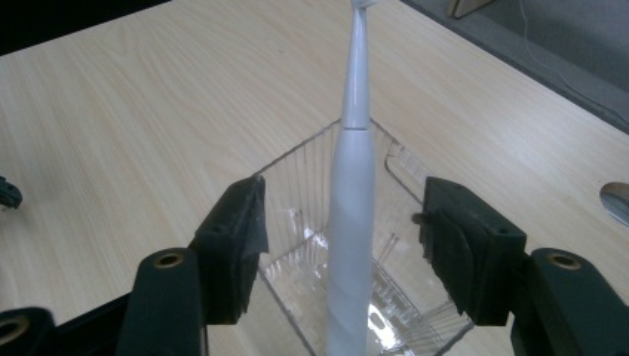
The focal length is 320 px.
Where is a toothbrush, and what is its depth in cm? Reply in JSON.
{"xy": [350, 226], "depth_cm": 15.9}
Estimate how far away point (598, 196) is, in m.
0.28
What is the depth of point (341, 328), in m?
0.17
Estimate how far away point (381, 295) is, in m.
0.23
